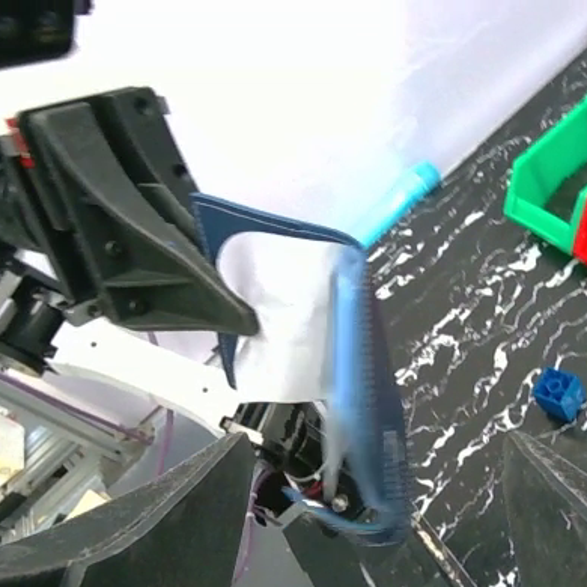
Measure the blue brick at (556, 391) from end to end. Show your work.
True size ≈ 4.8 cm
Edges: (537, 382), (582, 405)
Apparent size = √((582 - 537)² + (405 - 382)²) = 51 px
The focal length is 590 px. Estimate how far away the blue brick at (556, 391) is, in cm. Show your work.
Depth = focal length · true size / apparent size = 590 · 4.8 / 51 = 55.5 cm
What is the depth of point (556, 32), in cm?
88.5
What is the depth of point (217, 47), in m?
0.69
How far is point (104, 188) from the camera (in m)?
0.25
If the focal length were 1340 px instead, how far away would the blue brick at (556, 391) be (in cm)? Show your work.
Depth = focal length · true size / apparent size = 1340 · 4.8 / 51 = 126.1 cm
